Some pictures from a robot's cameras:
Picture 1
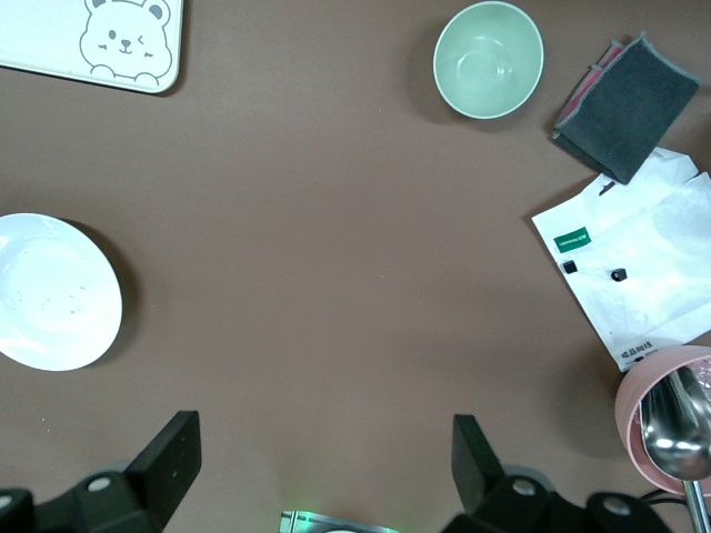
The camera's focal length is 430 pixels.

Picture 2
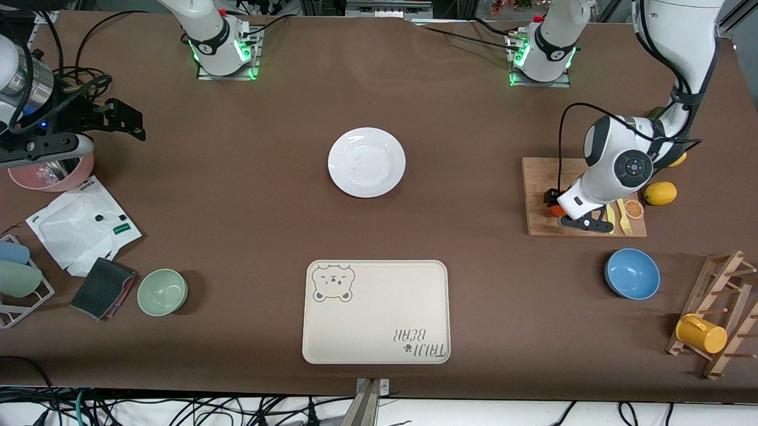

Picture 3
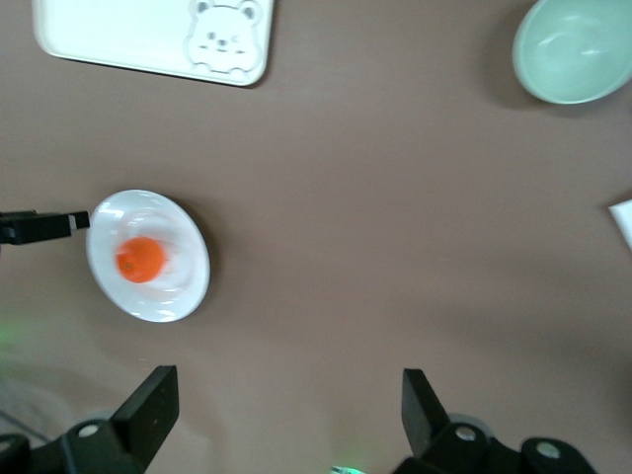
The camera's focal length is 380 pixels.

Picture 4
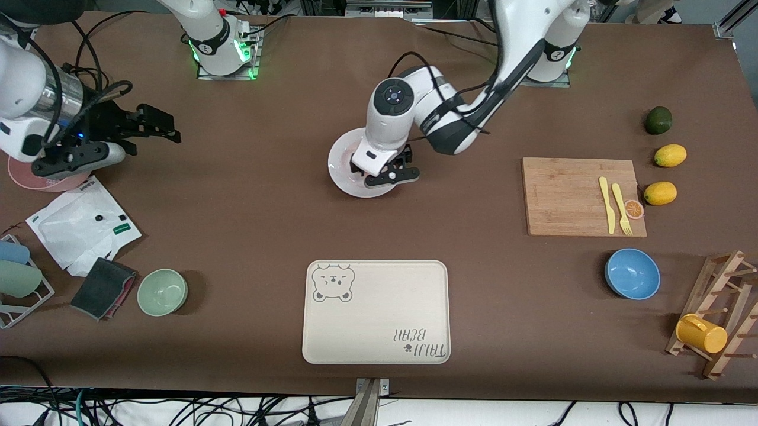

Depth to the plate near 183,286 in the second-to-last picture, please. Roughly 63.4 cm
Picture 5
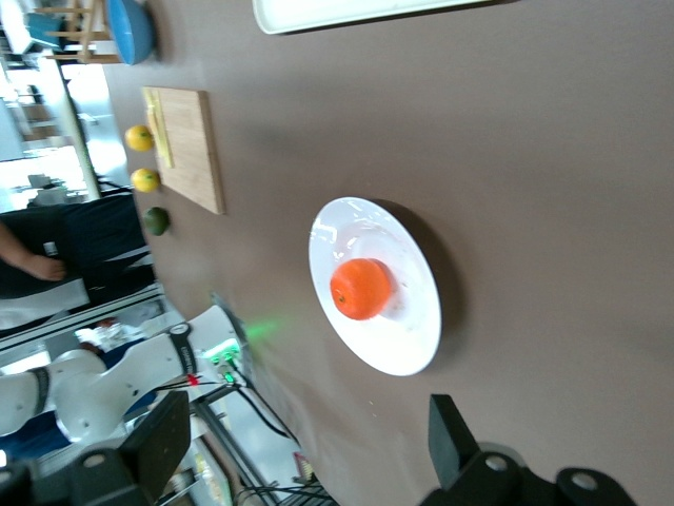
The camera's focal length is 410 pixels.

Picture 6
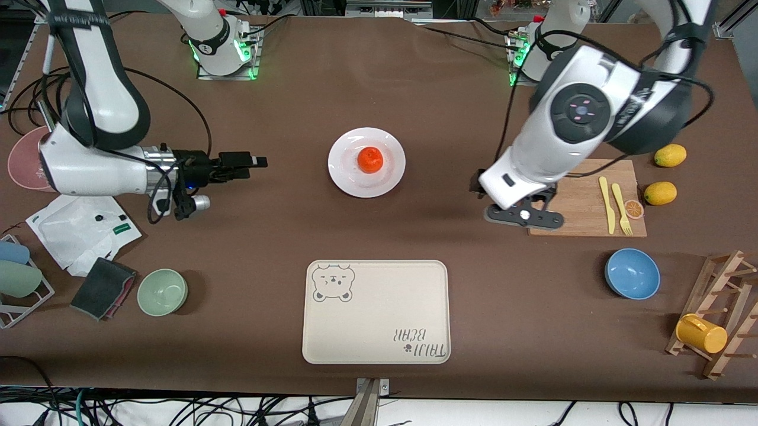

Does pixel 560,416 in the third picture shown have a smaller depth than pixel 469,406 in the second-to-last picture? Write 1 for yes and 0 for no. 0
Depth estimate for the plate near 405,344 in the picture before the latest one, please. Roughly 47.7 cm
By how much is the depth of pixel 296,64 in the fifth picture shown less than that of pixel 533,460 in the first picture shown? 12.5 cm
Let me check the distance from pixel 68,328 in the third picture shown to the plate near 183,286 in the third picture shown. Roughly 30.1 cm
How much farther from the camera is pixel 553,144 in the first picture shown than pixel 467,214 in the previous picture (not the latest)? 15.0 cm
